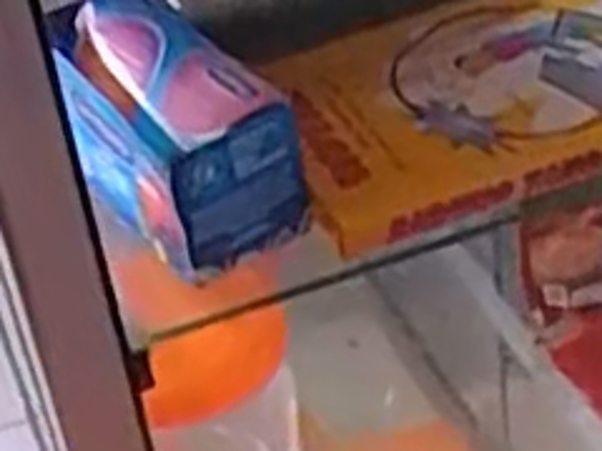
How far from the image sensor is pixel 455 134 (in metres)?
0.613

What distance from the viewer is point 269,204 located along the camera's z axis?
583 millimetres

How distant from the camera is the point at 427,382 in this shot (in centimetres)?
152.7

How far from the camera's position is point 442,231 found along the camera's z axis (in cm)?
60.8

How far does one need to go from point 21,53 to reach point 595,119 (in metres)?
0.232

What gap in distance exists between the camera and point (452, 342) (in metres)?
1.514

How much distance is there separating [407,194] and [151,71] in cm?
11.7

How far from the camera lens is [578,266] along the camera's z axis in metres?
0.840

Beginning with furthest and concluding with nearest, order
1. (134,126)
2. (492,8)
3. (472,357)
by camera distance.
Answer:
(472,357)
(492,8)
(134,126)

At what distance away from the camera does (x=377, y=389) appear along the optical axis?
154.8 cm

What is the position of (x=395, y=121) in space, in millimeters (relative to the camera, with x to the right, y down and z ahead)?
(38, -42, 618)

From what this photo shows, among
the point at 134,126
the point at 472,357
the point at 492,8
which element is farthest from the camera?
the point at 472,357

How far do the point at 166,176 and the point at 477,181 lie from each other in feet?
0.381

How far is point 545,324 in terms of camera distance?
863 millimetres

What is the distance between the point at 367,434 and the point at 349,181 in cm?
95.0

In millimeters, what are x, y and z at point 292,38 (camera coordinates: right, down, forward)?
(-4, -84, 698)

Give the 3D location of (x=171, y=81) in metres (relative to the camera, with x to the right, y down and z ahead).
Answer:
(-0.051, -0.057, 0.622)

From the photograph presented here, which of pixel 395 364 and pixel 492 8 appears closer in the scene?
pixel 492 8

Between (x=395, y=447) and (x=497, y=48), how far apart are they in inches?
34.82

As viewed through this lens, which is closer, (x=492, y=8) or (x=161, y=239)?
(x=161, y=239)

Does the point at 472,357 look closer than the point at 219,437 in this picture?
No

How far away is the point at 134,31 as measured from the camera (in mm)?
636

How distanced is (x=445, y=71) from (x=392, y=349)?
36.44 inches
